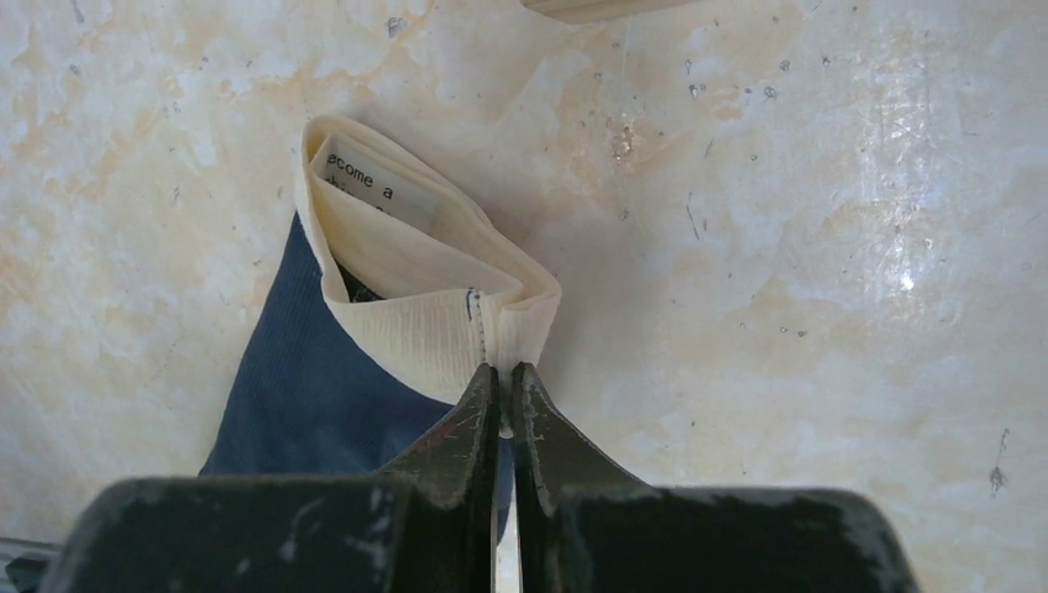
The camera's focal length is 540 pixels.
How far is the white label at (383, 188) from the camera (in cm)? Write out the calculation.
Actual size ≈ 4.7 cm
Endpoints: (319, 151), (431, 216)
Size in the image = √((431 - 319)² + (216 - 151)²) = 129 px
Depth = focal length × actual size / size in the image = 540 × 4.7 / 129 = 19.7 cm
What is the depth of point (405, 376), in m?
0.161
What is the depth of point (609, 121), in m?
0.170
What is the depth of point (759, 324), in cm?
17.6
